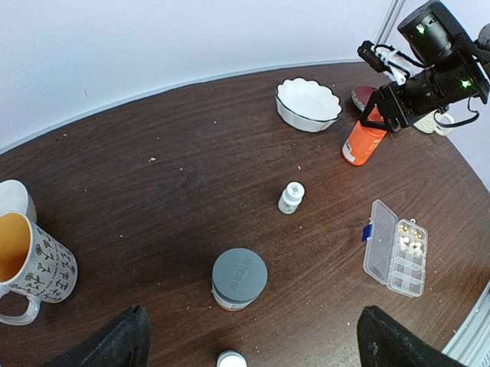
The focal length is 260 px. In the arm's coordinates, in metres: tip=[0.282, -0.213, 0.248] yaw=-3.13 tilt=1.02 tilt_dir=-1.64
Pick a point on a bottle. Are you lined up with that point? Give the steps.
Bottle: pixel (293, 194)
Going straight down, the gripper lands at: (229, 336)
Gap right in the picture ≈ 0.077 m
Gap up in the picture ≈ 0.186 m
Picture right, in the arm's axes = (cos(yaw), sin(yaw)) = (cos(-3.13), sin(-3.13)) = (-1.000, -0.012)
Picture up, in the arm's axes = (-sin(yaw), cos(yaw)) = (0.012, -1.000)
Move = gap right × picture right + gap up × picture up = 0.077 × (-1.000, -0.012) + 0.186 × (0.012, -1.000) = (-0.075, -0.187) m
New position = tip + move = (0.282, -0.213) + (-0.075, -0.187) = (0.207, -0.400) m
Length of the move = √((-0.075)² + (-0.187)²) = 0.201 m
Lined up (within 0.02 m)? 0.201 ≥ 0.02, so no
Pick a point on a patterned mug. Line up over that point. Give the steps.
Patterned mug: pixel (38, 267)
Going straight down, the gripper lands at: (229, 336)
Gap right in the picture ≈ -0.217 m
Gap up in the picture ≈ 0.035 m
Picture right, in the arm's axes = (cos(yaw), sin(yaw)) = (cos(-3.13), sin(-3.13)) = (-1.000, -0.012)
Picture up, in the arm's axes = (-sin(yaw), cos(yaw)) = (0.012, -1.000)
Move = gap right × picture right + gap up × picture up = -0.217 × (-1.000, -0.012) + 0.035 × (0.012, -1.000) = (0.217, -0.032) m
New position = tip + move = (0.282, -0.213) + (0.217, -0.032) = (0.499, -0.245) m
Length of the move = √(0.217² + (-0.032)²) = 0.219 m
Lined up already (within 0.02 m)? 0.219 ≥ 0.02, so no
